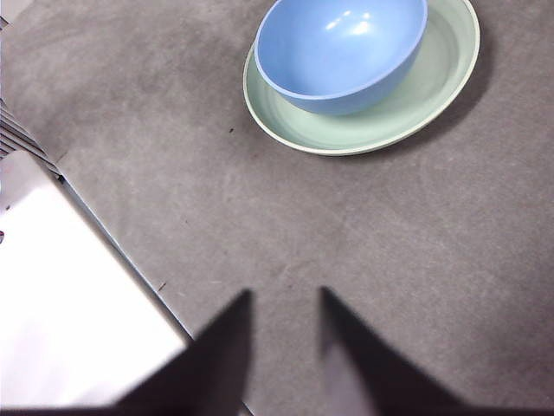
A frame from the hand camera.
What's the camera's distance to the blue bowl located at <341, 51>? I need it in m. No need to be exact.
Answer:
About 0.37 m
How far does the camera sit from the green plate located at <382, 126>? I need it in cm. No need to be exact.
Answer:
About 32 cm
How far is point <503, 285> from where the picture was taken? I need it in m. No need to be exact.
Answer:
About 0.25 m
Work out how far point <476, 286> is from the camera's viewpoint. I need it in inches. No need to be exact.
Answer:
About 10 in
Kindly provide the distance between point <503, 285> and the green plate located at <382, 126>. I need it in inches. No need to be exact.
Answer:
About 6 in
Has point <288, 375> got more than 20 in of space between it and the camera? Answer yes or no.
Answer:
No
